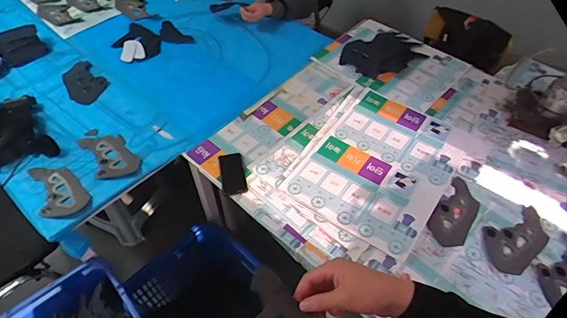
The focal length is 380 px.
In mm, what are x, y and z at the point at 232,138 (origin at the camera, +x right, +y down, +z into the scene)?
(-168, -68, 1259)

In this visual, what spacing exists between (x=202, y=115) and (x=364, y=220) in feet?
2.13

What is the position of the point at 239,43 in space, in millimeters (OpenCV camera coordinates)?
(-190, -494, 1641)

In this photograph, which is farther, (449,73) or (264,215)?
(449,73)

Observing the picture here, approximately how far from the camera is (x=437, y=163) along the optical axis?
123.9cm

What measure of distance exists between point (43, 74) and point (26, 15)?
0.46 meters

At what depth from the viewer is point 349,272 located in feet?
1.70

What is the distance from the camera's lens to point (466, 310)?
0.51m

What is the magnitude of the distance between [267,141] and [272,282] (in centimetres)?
78.5

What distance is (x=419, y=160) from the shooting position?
1.24m

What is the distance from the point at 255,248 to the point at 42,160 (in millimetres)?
763

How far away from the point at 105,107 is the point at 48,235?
49.5 cm

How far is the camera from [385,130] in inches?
52.17

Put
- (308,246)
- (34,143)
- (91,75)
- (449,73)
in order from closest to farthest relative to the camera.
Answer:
(308,246) → (34,143) → (91,75) → (449,73)

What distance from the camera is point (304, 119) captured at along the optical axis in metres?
1.39

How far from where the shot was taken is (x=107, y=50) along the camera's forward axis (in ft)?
5.16

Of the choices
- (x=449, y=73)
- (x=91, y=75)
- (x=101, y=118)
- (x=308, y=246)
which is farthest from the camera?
(x=449, y=73)

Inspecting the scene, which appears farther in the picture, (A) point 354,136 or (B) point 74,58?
(B) point 74,58

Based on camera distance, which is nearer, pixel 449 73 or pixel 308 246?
pixel 308 246

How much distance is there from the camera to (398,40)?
1753 mm

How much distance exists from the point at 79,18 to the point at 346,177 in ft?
4.62

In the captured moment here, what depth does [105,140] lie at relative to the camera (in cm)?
122.5

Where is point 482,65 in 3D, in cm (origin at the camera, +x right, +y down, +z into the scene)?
(93.7, -44.0, 180.9)
